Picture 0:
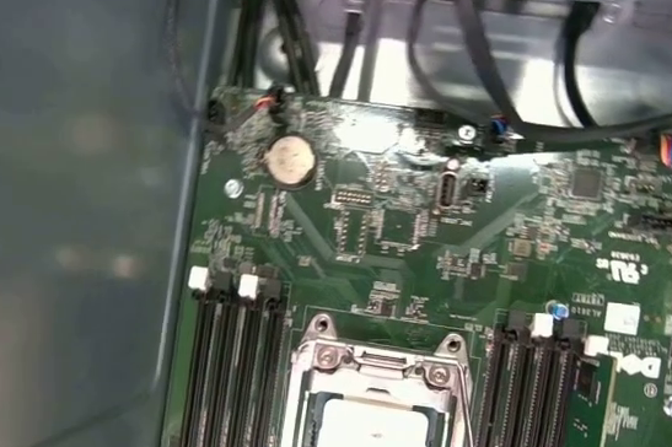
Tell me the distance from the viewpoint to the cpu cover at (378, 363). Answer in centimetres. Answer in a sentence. The cpu cover at (378, 363) sits about 19.9 cm away.
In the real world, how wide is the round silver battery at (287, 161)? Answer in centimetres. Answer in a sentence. It's about 2.1 cm across.
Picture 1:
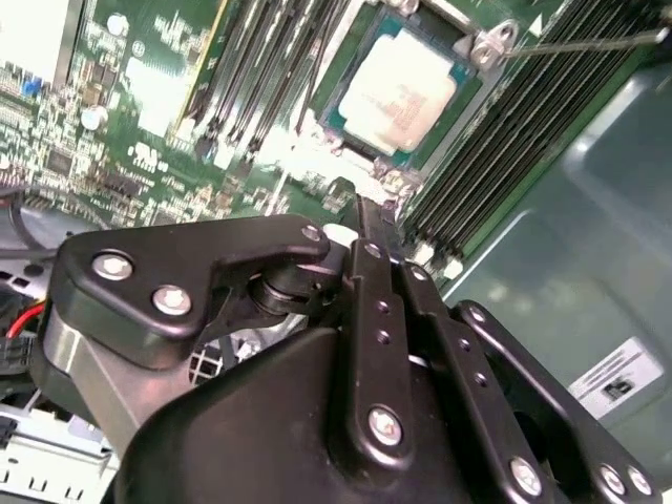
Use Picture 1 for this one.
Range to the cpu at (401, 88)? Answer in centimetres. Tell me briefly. Looks like 18.6 cm.
